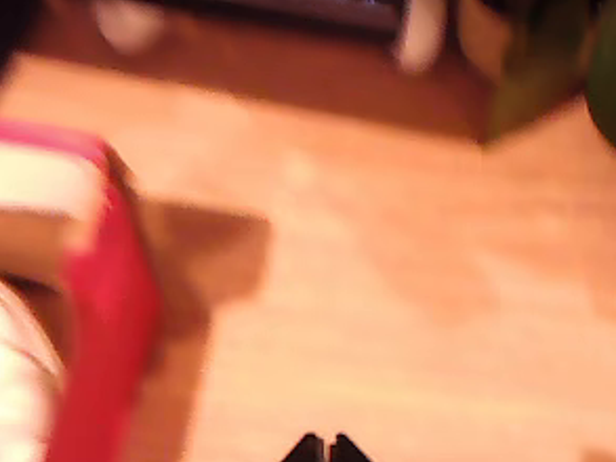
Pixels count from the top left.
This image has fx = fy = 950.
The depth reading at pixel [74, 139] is two hundred seventy-eight millimetres.
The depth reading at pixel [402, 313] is three hundred seventy-four millimetres.
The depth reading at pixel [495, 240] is three hundred ninety-one millimetres.
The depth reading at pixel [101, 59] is four hundred forty-four millimetres.
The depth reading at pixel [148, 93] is four hundred thirty-five millimetres.
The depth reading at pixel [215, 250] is three hundred ninety millimetres.
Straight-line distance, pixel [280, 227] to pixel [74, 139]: one hundred thirty-three millimetres.
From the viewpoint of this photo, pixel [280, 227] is three hundred ninety-five millimetres away.
